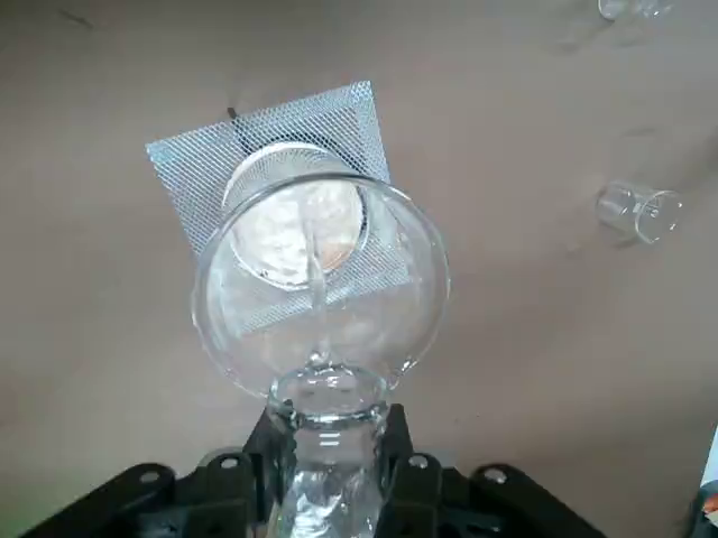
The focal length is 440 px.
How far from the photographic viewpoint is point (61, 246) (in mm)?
359

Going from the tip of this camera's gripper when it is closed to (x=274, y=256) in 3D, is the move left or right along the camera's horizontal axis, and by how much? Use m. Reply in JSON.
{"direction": "left", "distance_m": 0.043}

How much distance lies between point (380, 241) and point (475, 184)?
0.185 m

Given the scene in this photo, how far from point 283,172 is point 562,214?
0.332m

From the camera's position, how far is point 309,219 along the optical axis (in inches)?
9.91

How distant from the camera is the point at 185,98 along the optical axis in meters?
0.338

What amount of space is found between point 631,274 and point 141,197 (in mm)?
525

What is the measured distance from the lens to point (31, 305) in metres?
0.372

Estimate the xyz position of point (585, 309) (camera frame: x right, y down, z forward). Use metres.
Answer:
(0.266, 0.046, 0.512)

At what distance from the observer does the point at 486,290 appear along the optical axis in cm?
47.1

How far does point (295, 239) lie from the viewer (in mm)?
256

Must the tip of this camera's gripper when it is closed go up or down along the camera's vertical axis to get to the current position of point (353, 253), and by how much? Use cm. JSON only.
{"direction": "up", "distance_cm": 6.5}

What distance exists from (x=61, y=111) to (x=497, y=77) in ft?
1.173

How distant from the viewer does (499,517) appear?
0.091 meters

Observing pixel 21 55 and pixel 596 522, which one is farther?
pixel 596 522

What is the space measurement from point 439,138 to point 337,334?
0.204m

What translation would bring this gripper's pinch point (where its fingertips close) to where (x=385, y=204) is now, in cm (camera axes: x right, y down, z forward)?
(2.4, -9.6, 11.6)

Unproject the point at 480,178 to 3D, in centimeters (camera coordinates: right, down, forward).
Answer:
(11.6, -8.9, 42.0)

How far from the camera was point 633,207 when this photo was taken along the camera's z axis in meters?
0.472

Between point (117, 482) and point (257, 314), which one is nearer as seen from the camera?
point (117, 482)

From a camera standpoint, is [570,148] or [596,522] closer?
[570,148]

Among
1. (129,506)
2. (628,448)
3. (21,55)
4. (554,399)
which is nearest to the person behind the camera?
(129,506)

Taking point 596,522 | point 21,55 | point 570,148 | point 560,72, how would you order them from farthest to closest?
point 596,522 → point 570,148 → point 560,72 → point 21,55

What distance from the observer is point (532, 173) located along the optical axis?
1.412 ft

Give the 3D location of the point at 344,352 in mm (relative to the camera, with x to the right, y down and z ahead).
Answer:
(-12, 63, 333)

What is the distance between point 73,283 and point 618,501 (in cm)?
80.1

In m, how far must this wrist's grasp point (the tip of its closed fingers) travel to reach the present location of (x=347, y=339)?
0.173
